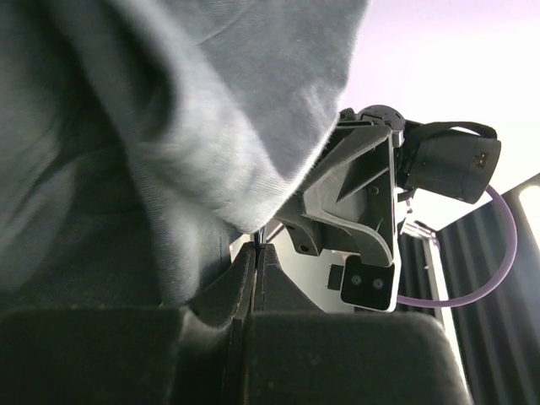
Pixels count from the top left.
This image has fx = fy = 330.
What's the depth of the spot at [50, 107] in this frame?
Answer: The spot at [50, 107] sits about 3.9 inches away.
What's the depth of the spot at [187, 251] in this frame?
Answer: The spot at [187, 251] sits about 3.8 inches away.
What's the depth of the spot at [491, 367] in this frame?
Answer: The spot at [491, 367] sits about 40.7 inches away.
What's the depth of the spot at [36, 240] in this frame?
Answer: The spot at [36, 240] sits about 4.1 inches away.
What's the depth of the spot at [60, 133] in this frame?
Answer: The spot at [60, 133] sits about 4.1 inches away.
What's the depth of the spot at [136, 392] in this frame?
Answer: The spot at [136, 392] sits about 1.2 inches away.
